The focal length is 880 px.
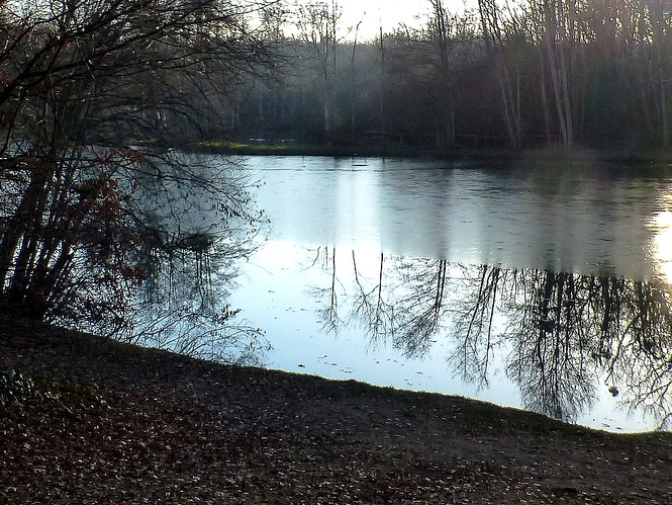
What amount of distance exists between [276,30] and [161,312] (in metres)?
4.72

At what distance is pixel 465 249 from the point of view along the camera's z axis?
16.5 metres

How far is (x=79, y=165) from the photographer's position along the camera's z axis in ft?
34.3

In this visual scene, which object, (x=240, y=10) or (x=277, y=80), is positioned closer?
(x=240, y=10)

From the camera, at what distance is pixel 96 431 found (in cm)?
628

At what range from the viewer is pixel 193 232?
18308 mm

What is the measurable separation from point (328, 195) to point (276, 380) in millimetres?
18970

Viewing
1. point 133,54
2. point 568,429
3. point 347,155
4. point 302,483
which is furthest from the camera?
point 347,155

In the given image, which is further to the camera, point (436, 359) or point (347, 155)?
point (347, 155)

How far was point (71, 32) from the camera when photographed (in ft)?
23.8

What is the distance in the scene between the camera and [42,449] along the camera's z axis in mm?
5677

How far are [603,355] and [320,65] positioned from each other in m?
48.9

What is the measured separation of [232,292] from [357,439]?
7157 mm

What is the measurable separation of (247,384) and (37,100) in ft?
16.7

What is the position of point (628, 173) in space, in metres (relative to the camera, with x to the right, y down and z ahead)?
(11.30, -3.05, 33.93)

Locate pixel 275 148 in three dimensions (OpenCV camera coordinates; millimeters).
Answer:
(-3634, -6241, 52752)

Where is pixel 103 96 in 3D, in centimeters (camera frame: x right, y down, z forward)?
(-310, -207, 1175)

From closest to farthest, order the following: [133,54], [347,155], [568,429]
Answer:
[568,429]
[133,54]
[347,155]

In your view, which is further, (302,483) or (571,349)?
(571,349)

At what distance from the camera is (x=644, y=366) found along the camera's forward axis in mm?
9736

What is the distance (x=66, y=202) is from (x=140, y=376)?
296 cm

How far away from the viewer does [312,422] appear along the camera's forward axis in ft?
24.2

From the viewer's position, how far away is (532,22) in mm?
44915
